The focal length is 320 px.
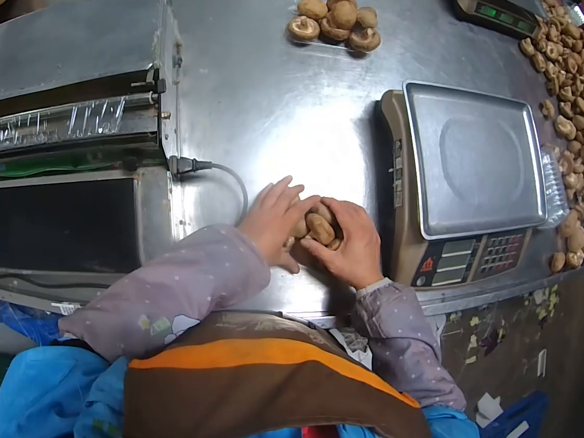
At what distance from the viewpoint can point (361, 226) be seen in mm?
442

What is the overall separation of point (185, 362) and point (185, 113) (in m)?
0.42

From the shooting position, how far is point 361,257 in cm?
42.8

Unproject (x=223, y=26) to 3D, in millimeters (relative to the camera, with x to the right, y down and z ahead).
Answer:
(-120, -362, 515)

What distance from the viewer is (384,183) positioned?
536mm

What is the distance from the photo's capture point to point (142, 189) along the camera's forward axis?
38.7 centimetres

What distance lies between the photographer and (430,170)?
17.79 inches

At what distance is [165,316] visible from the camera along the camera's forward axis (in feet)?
0.89

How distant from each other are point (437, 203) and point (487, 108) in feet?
0.74

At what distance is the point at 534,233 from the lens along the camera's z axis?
1.999 feet

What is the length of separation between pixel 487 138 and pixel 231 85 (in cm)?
46.9

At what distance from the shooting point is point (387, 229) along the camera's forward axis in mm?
531

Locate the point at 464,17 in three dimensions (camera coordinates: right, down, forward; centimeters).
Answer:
(47.8, -50.1, 62.5)

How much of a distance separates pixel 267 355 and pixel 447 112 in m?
0.46

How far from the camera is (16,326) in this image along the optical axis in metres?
0.80

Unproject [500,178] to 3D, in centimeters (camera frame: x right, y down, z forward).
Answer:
(37.5, -6.0, 47.9)
